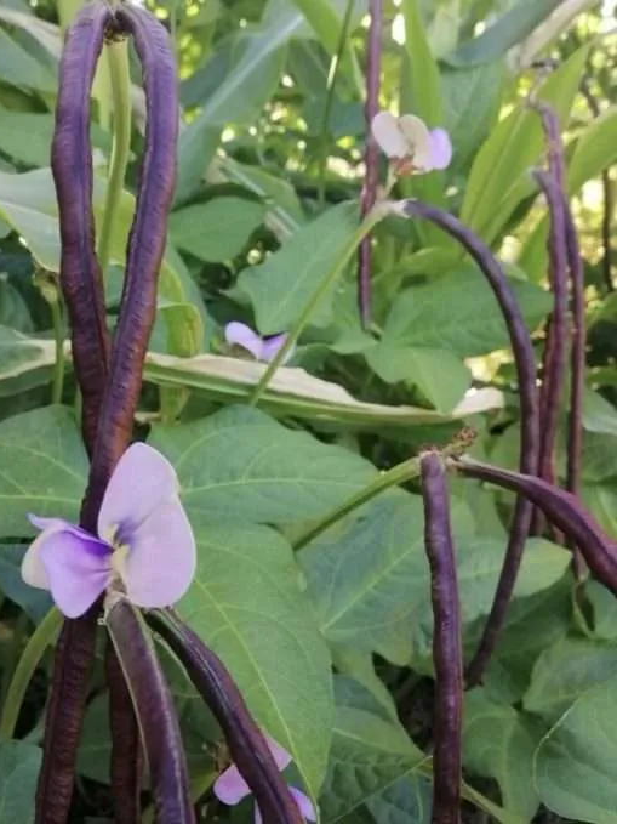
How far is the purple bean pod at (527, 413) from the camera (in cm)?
40.4
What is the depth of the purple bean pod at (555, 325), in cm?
45.7
